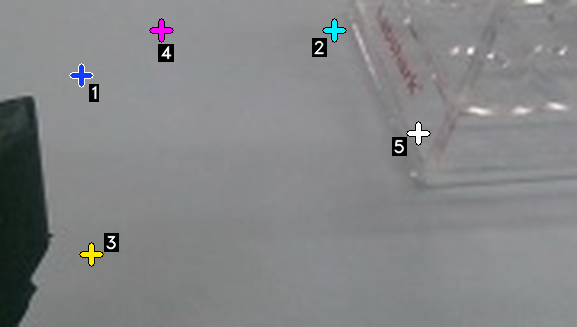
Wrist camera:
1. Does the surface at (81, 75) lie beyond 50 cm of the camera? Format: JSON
{"answer": false}
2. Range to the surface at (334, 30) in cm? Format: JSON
{"answer_cm": 24.6}
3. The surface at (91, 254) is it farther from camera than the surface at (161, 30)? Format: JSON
{"answer": false}
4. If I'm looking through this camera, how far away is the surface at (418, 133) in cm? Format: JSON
{"answer_cm": 21.0}
